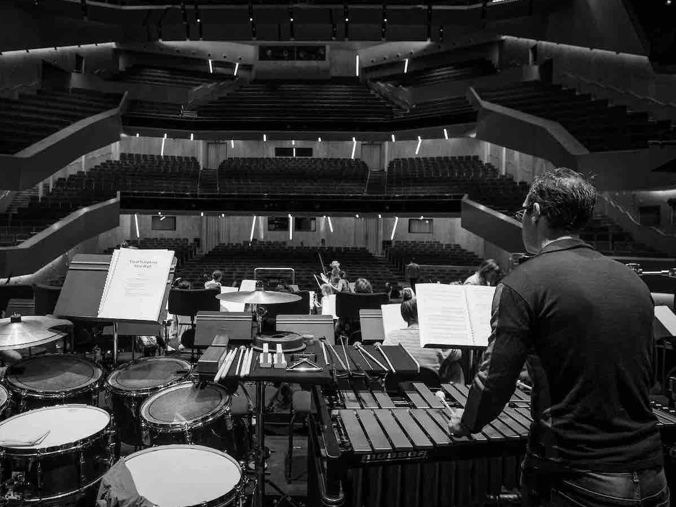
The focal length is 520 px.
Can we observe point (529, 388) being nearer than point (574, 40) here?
Yes

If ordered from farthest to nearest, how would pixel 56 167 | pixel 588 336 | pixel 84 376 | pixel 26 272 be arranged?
1. pixel 56 167
2. pixel 26 272
3. pixel 84 376
4. pixel 588 336

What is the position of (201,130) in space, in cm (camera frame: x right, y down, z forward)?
(-508, -456, 1859)

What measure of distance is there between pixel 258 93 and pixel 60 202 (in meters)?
9.69

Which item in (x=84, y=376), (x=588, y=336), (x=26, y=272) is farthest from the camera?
(x=26, y=272)

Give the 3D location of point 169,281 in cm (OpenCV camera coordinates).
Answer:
(-109, 18, 323)

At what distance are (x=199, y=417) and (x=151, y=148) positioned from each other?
2011 cm

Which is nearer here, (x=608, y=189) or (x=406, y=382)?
(x=406, y=382)

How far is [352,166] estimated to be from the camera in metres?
21.0

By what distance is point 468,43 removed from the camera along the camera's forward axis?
767 inches

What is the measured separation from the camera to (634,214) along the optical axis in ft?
41.7

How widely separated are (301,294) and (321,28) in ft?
44.4

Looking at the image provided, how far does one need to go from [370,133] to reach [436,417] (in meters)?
17.8

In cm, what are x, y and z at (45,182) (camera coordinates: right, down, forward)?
(-966, -236, 1608)

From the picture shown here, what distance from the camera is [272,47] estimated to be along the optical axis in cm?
2235

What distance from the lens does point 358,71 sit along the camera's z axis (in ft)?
76.9

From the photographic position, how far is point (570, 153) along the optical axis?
42.3ft

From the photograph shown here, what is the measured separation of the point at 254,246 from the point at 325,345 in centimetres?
1720

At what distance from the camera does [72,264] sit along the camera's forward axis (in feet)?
11.0

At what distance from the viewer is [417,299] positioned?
3.14m

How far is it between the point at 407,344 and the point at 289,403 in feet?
4.81

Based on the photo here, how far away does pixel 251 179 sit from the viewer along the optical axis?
19.8m
